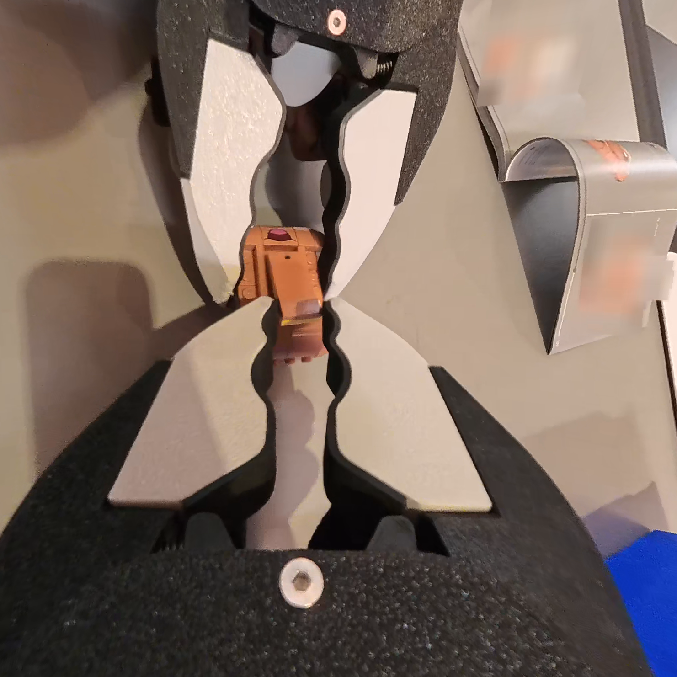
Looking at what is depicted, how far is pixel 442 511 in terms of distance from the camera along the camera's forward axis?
0.066 meters

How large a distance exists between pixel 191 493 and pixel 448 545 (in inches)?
1.70

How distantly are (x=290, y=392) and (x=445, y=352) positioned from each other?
10.5 cm

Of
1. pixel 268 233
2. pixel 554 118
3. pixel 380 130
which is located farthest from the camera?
pixel 554 118

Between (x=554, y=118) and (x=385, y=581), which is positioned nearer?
(x=385, y=581)

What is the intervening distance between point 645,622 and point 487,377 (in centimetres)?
13.8

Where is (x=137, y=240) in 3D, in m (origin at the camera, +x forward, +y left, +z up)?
(0.163, 0.095, 0.046)

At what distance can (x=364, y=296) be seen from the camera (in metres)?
0.217

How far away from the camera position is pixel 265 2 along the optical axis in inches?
3.90

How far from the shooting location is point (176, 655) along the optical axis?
0.043 m

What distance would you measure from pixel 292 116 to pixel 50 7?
130mm

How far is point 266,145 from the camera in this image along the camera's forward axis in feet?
0.401

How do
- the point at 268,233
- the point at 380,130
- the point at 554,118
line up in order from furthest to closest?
the point at 554,118, the point at 268,233, the point at 380,130

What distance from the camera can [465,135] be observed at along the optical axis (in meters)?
0.277

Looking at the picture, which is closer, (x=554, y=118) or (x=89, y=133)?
(x=89, y=133)

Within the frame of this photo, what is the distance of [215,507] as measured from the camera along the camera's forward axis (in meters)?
0.066

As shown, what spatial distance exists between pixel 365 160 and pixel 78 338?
0.139 m

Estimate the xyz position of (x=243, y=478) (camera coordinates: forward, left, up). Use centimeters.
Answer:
(6.8, 1.8, -2.6)

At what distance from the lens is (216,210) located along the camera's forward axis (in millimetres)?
127

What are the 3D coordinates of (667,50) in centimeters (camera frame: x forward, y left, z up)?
(44.8, -37.2, 32.9)

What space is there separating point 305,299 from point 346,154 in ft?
0.184

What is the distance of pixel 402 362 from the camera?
3.90 inches

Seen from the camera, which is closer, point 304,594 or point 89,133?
point 304,594
